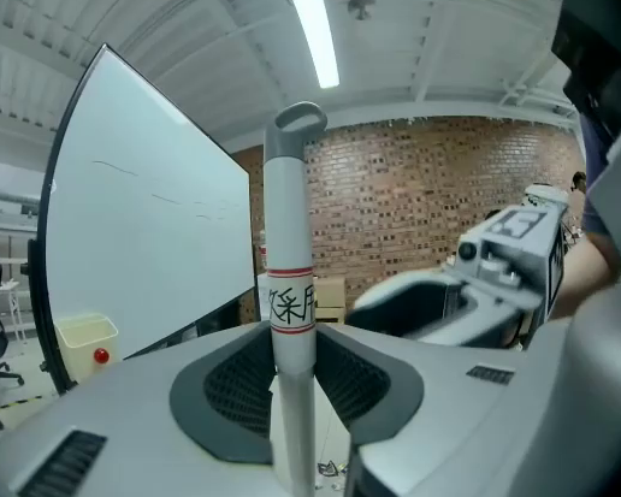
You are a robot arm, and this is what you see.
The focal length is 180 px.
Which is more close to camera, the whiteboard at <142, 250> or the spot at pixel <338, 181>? the whiteboard at <142, 250>
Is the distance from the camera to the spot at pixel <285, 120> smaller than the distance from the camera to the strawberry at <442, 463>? I can't tell, because I don't see any strawberry.
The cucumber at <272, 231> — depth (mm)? There isn't a cucumber in this view.
